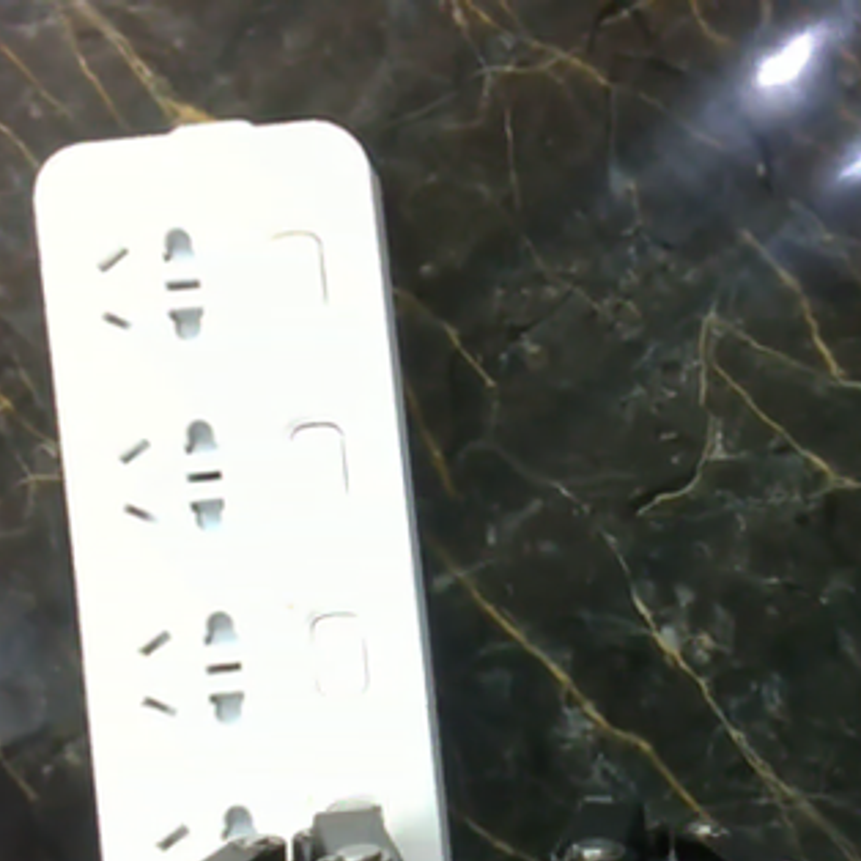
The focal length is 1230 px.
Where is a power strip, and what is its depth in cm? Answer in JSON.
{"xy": [212, 250], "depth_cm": 26.5}
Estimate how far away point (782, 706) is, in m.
0.292
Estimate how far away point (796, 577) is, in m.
0.292
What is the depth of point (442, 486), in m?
0.293
